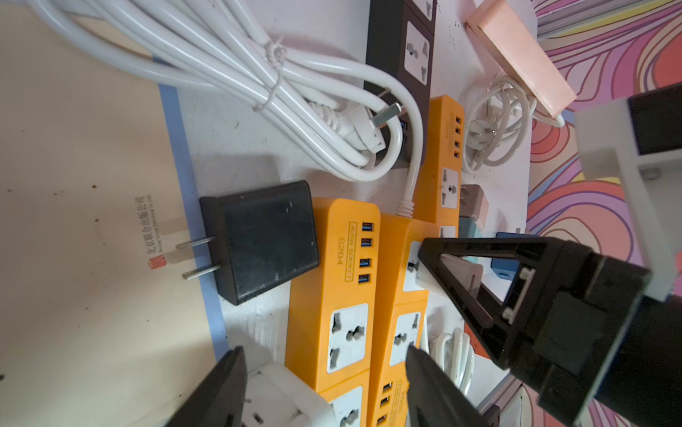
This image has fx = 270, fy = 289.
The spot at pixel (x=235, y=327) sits 14.7 cm from the camera.
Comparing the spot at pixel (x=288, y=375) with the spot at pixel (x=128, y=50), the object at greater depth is the spot at pixel (x=288, y=375).
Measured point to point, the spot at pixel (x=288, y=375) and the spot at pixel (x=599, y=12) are 87.3 cm apart.
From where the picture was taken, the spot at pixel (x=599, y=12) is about 60.6 cm away.
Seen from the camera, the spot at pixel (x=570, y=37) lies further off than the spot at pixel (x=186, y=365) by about 51.7 cm.
